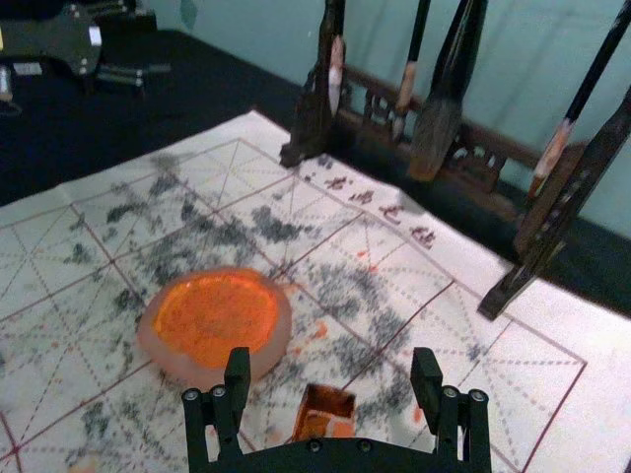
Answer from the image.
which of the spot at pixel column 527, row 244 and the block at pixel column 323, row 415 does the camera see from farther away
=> Looks like the spot at pixel column 527, row 244.
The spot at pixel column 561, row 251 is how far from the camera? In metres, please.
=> 0.332 metres.
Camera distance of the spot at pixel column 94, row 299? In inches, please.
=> I'd say 11.4 inches.
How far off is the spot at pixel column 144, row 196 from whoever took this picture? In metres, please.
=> It's 0.381 metres away.
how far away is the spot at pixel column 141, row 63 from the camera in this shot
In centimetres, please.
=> About 63.3 centimetres from the camera.
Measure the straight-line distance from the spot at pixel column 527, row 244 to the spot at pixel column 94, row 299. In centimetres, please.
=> ~31.4 centimetres
